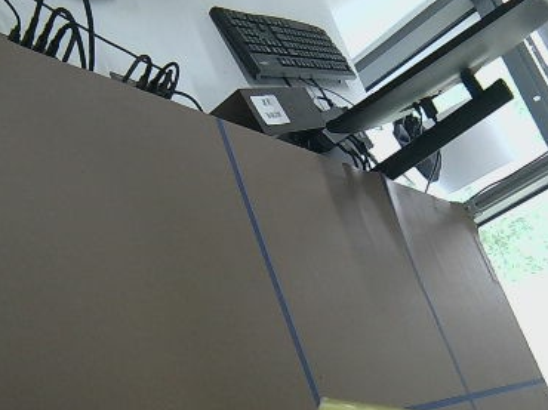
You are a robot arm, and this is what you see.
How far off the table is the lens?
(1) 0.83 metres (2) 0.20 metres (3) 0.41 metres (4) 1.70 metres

3

